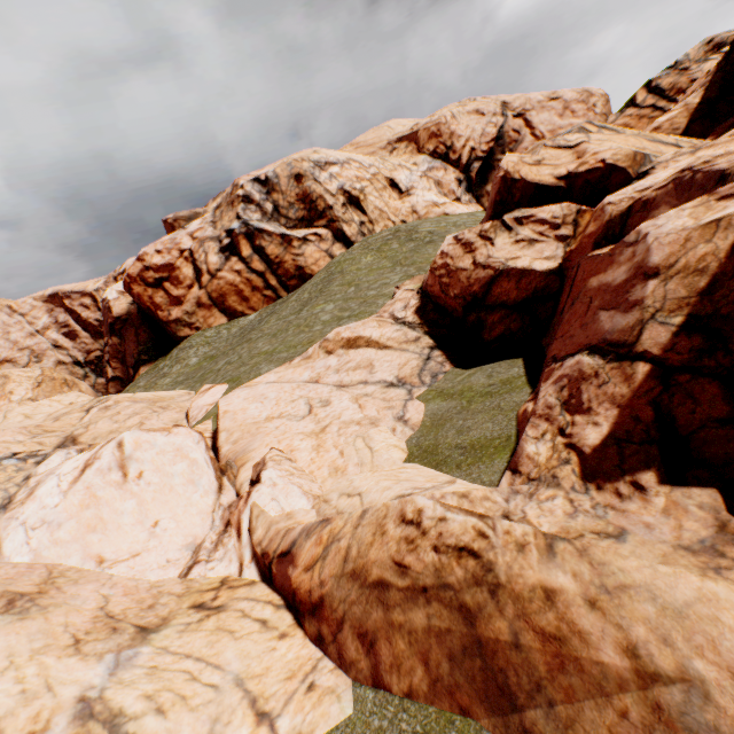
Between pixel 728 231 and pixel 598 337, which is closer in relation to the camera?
pixel 728 231

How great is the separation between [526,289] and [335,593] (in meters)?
10.4

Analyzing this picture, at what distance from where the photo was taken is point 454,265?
14.2 meters

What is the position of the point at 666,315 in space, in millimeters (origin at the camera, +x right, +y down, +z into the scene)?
(5005, -852, 6125)

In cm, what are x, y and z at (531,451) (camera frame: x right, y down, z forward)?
(310, 159, 691)

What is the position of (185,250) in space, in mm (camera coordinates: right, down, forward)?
(-20463, -13104, 41312)

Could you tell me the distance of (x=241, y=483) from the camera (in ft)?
30.2

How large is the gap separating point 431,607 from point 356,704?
175 cm

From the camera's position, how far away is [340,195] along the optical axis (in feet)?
134

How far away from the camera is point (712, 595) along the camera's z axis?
3486 mm

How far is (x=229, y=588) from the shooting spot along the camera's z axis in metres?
6.96

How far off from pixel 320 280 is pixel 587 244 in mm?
25224

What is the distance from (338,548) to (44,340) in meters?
74.9

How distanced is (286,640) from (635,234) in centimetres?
1010

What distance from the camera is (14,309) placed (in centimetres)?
6103

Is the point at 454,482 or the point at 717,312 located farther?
the point at 454,482

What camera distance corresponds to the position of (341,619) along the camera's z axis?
5461 millimetres

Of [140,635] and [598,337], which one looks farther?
[598,337]

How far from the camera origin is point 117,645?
5309mm

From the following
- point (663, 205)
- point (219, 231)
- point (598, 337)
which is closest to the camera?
point (598, 337)

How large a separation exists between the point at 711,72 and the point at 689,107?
3993 millimetres

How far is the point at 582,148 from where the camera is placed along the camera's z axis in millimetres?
14672

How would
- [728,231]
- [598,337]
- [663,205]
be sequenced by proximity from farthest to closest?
[663,205] > [598,337] > [728,231]
